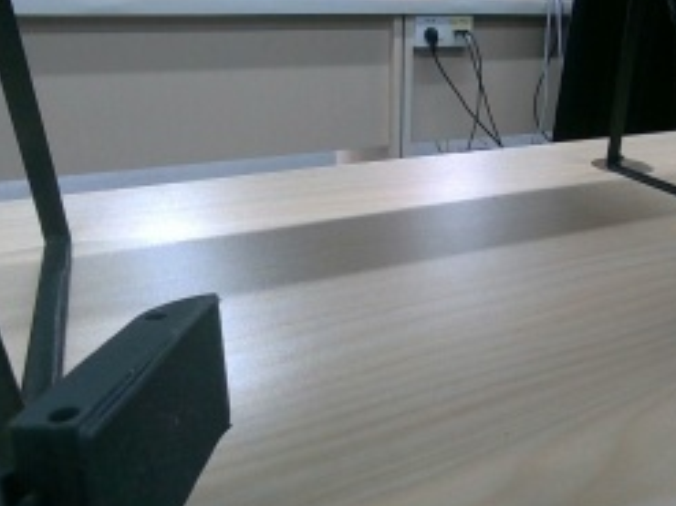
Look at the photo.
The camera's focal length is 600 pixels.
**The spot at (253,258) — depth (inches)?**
10.7

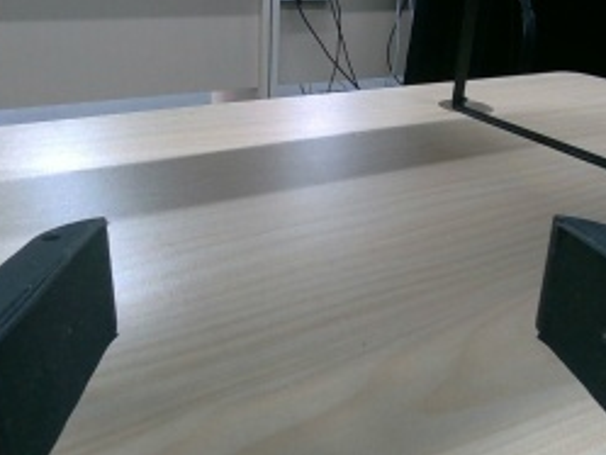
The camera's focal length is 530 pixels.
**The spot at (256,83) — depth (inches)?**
59.7

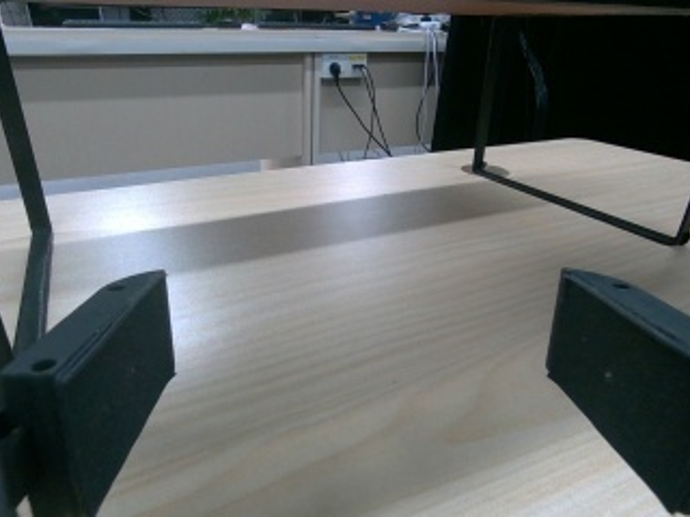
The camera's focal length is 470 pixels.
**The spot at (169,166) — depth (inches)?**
51.9

